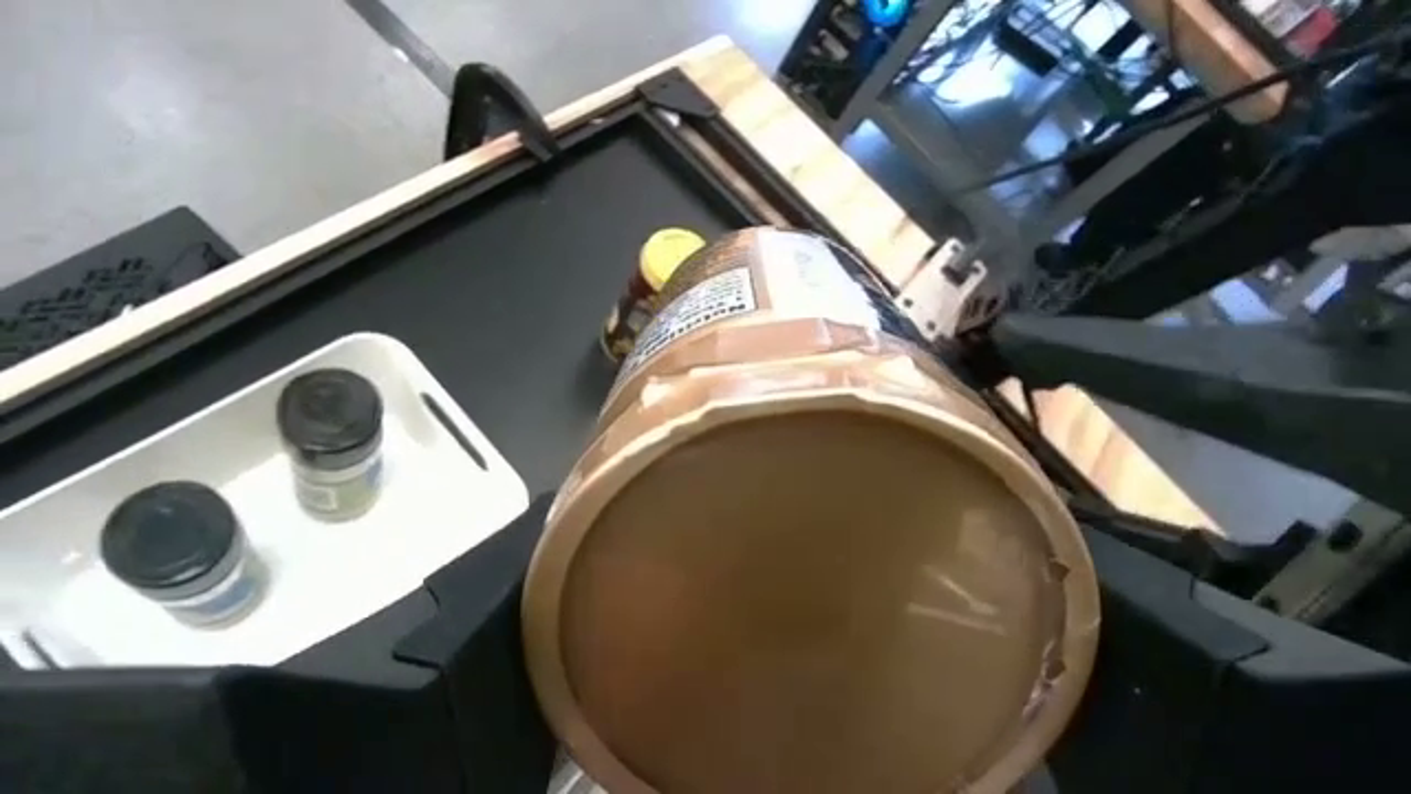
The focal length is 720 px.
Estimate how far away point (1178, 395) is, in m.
0.13
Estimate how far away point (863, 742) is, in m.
0.08
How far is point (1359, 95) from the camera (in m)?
0.32
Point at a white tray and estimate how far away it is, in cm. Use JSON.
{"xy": [345, 565], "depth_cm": 40.2}
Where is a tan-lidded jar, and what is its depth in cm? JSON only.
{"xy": [810, 587], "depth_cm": 7.7}
